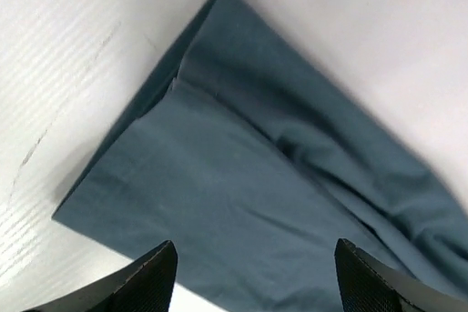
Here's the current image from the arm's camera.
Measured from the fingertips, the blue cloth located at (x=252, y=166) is 7cm away.
